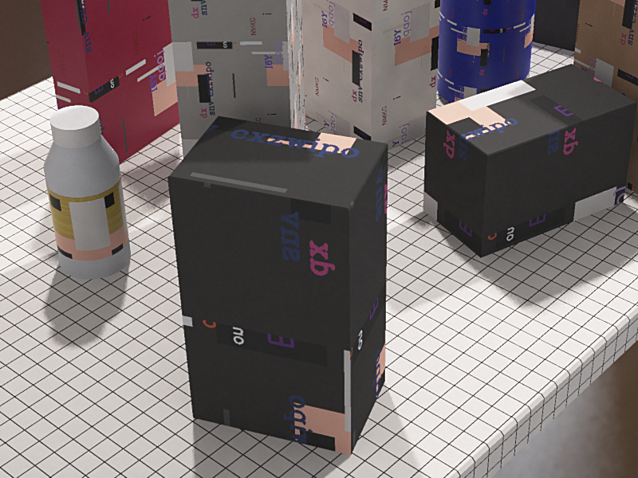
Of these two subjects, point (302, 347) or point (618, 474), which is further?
point (618, 474)

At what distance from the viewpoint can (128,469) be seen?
697mm

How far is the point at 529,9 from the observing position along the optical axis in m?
0.961

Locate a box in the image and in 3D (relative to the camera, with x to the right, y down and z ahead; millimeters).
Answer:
(283, 279), at (-18, 20, 645)

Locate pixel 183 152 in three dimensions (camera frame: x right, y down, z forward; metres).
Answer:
(-0.075, -0.048, 0.713)

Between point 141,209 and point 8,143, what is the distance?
145 mm

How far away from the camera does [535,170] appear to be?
2.725 feet

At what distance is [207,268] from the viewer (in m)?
0.659

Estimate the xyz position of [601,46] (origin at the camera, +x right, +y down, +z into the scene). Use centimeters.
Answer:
(19.4, -13.2, 87.9)

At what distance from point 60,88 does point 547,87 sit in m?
0.342

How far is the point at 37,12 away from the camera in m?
3.051

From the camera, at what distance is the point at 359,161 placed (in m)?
0.641

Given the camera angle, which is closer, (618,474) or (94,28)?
(94,28)

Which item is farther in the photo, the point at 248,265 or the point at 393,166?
the point at 393,166

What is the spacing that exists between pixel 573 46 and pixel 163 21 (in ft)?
1.171

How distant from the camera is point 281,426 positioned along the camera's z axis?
70.7 cm

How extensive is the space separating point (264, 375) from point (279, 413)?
26mm

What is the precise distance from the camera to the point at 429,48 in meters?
0.934
